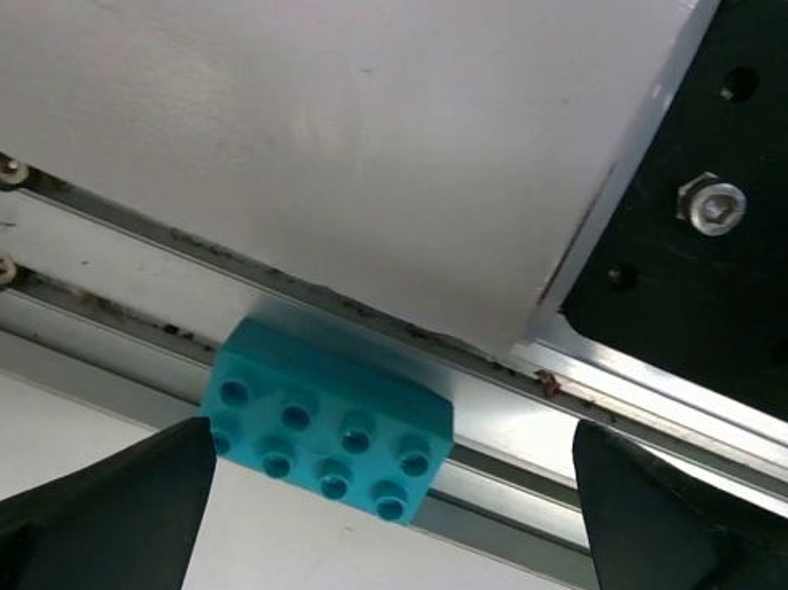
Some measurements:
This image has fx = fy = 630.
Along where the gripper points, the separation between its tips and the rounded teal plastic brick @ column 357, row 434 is 0.7 centimetres.
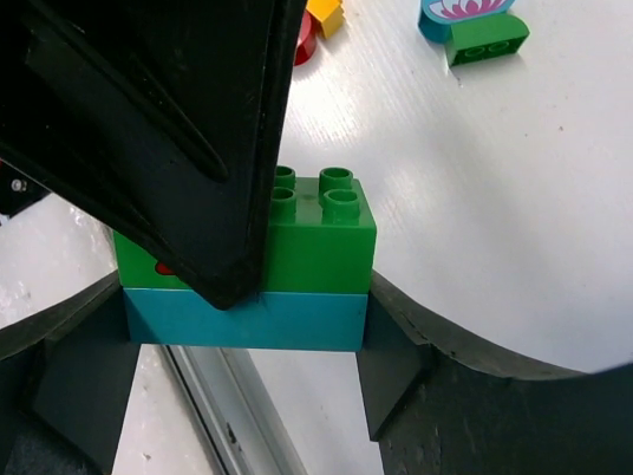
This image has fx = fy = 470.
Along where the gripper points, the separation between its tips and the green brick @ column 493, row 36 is 21.1 centimetres.
